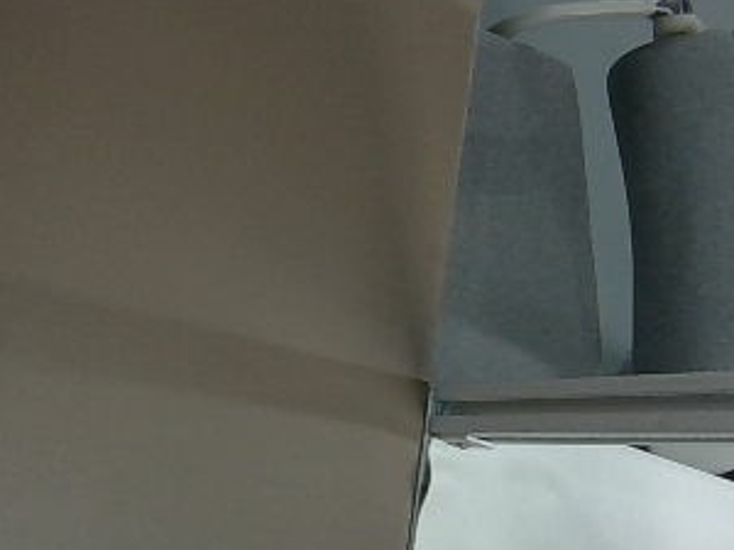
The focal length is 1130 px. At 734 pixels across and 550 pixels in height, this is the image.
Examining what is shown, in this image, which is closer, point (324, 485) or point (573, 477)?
point (324, 485)

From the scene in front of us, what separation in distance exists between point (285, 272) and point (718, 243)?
0.754m

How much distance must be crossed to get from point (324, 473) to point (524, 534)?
0.577 ft

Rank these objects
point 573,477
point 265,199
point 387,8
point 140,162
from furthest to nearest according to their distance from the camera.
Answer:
point 573,477
point 387,8
point 265,199
point 140,162

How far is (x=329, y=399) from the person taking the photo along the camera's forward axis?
0.598 metres

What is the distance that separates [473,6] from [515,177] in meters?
0.580

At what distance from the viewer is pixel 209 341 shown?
548 millimetres

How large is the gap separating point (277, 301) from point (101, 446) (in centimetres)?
12.4

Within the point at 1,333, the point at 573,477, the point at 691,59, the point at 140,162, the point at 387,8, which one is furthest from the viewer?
the point at 691,59

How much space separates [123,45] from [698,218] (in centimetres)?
83.8

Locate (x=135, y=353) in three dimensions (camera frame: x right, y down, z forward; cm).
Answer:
(-10.7, 3.6, 52.0)

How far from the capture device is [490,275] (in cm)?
120.2

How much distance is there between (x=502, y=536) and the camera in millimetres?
689

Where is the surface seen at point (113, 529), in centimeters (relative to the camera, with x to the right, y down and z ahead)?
(-11.5, 11.5, 50.2)

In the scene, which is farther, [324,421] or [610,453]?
[610,453]

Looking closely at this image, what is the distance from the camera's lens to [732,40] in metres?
1.286

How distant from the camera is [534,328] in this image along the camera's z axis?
4.052 ft

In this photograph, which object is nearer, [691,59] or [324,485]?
[324,485]

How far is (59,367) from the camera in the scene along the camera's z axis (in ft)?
1.616

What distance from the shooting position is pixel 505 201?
4.095 ft

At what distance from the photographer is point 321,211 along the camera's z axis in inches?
23.80

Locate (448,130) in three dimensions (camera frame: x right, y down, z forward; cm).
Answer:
(4.8, -8.4, 67.7)

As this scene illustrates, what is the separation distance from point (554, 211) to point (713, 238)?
0.181 m
